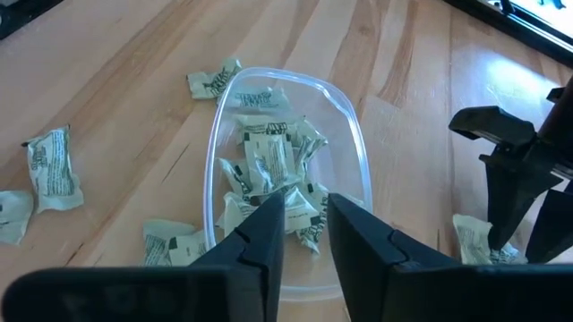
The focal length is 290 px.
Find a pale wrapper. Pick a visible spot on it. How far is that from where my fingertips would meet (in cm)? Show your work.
Where the fingertips would meet: at (313, 209), depth ≈ 10.9 cm
Pale wrapper: at (16, 200), depth ≈ 15.5 cm
Forward = object depth - fingertip depth = 15.5 - 10.9 = 4.6 cm
Right of the fingertips ≈ -15.5 cm
Down from the fingertips ≈ 0.4 cm
Total distance = √(forward² + right² + down²) = √(4.6² + (-15.5)² + 0.4²) = 16.2 cm
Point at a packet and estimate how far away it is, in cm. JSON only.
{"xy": [55, 179], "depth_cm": 16.7}
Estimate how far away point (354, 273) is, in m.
0.08
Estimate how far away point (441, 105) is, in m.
0.33
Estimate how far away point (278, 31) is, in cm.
30.3
